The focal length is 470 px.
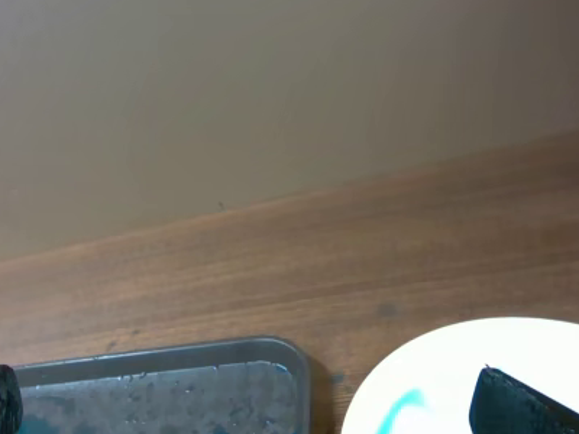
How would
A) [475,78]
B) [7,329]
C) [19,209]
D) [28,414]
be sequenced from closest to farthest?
[28,414]
[7,329]
[475,78]
[19,209]

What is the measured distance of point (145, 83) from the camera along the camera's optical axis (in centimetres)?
57.1

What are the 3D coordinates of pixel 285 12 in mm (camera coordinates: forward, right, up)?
(532, -5, 232)

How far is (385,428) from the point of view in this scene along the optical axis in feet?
0.898

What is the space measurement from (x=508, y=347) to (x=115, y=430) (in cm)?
27.7

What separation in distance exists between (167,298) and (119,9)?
339mm

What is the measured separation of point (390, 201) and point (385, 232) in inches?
2.66

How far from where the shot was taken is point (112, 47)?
1.805ft

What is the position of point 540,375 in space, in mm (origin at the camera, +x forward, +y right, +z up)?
(287, 146, -93)

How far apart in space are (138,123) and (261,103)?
0.163 m

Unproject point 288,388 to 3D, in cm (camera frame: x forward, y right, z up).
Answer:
(33.6, -0.1, -12.3)

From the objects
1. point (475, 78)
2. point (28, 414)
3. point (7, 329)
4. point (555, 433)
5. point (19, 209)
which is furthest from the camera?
point (19, 209)

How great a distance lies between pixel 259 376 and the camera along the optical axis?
352mm

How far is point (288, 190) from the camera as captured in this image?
63.7 centimetres

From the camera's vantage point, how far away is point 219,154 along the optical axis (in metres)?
0.613

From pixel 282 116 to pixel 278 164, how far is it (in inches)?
2.52

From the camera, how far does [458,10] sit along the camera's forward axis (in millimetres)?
532

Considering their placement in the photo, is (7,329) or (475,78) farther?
(475,78)

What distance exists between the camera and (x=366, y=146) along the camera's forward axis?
1.992ft

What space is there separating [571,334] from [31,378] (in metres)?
0.422

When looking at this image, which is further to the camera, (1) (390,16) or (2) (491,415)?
(1) (390,16)

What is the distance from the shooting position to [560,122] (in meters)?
0.591

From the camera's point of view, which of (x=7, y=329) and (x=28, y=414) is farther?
(x=7, y=329)
